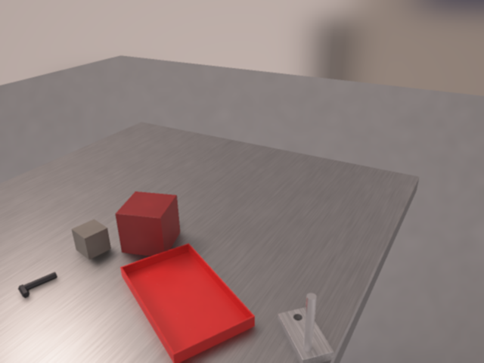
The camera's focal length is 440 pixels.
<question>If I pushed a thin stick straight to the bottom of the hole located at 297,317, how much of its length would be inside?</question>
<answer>About 0.3 inches.</answer>
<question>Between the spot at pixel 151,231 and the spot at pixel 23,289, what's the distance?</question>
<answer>About 6.1 inches.</answer>
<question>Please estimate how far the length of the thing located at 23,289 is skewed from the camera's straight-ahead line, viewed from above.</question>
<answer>About 50°.</answer>
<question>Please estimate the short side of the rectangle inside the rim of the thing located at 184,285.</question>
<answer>About 3.4 inches.</answer>
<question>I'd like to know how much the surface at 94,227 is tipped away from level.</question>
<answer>About 0°.</answer>
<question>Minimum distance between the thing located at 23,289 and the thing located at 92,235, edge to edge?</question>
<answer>About 1.7 inches.</answer>
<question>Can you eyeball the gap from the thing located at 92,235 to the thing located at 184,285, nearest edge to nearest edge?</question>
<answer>About 2.3 inches.</answer>
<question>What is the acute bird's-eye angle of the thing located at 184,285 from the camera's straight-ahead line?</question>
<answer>About 32°.</answer>
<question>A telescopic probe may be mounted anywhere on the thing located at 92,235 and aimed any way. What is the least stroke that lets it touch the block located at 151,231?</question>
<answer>About 0.7 inches.</answer>
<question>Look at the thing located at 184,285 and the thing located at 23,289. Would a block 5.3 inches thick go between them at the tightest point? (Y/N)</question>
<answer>N.</answer>
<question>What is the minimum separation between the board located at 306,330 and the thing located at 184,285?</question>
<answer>About 1.0 inches.</answer>
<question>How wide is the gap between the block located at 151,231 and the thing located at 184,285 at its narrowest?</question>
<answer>About 0.2 inches.</answer>
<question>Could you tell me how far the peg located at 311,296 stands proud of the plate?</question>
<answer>About 2.5 inches.</answer>
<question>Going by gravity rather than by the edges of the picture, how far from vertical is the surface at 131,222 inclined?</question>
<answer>About 0°.</answer>
